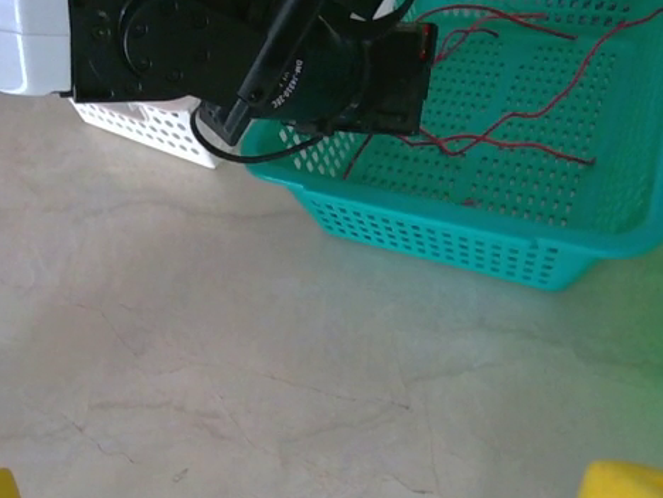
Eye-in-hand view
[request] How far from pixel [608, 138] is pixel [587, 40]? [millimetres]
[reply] Around 128 millimetres, point to point.
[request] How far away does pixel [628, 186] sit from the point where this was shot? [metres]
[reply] Roughly 0.368 metres.
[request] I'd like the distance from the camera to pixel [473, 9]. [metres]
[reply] I'd estimate 0.579 metres.
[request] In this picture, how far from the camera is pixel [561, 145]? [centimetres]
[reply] 47.7 centimetres, roughly.
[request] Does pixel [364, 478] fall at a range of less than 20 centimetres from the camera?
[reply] No
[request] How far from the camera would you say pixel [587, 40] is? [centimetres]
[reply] Around 54.2 centimetres.
